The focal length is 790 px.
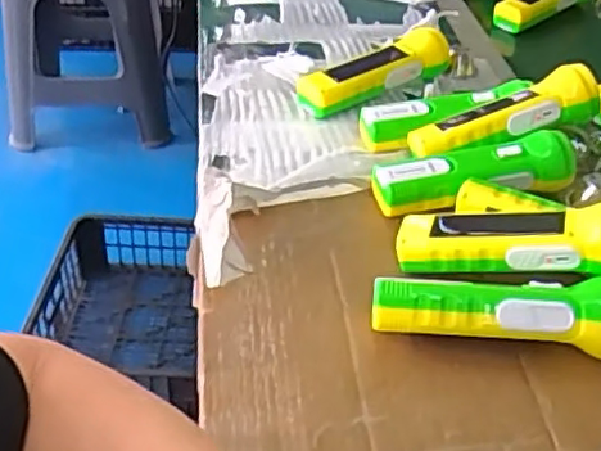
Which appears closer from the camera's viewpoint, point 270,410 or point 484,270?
point 270,410

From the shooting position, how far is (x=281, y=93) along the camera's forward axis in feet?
2.407

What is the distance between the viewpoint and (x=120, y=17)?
1515 mm

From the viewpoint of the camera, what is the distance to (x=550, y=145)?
0.608m

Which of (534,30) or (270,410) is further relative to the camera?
(534,30)

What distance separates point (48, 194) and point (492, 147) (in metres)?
1.381

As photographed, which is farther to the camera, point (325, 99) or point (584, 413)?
point (325, 99)

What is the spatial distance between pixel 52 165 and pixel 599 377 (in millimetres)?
1504

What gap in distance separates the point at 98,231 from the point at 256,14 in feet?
2.546

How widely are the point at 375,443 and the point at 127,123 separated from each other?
1490 mm

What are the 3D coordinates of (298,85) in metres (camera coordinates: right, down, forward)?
(-0.002, -0.127, 0.709)

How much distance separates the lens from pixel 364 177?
24.77 inches

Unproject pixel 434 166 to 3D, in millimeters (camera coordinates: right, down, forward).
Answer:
(103, -45, 597)

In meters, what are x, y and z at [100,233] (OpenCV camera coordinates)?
(-0.374, 0.013, 1.515)

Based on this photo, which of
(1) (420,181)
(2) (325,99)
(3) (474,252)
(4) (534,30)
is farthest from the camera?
(4) (534,30)

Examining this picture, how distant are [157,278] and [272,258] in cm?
105.0

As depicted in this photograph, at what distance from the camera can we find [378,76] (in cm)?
71.1

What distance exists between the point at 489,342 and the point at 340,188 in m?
0.184

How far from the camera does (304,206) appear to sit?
2.023 feet

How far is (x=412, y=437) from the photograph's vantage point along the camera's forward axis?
1.510ft

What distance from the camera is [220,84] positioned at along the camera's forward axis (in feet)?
2.413

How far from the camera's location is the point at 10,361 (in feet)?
1.043

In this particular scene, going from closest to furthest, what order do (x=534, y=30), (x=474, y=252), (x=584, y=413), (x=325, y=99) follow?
(x=584, y=413)
(x=474, y=252)
(x=325, y=99)
(x=534, y=30)
